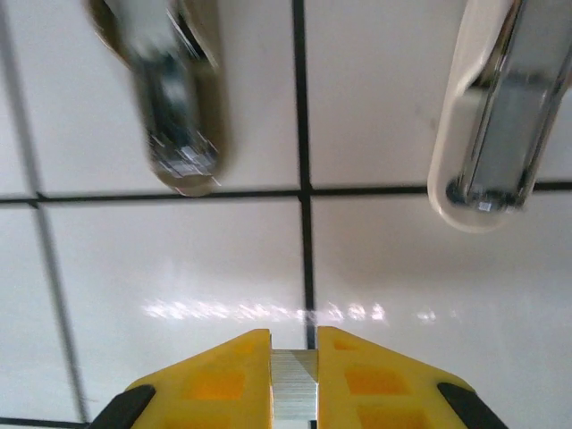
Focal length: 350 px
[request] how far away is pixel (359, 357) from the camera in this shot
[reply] 7.3 cm
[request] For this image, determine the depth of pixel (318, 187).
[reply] 11.5 cm
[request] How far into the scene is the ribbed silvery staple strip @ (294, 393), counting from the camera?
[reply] 9.8 cm
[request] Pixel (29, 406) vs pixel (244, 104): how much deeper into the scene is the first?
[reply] 4.2 cm
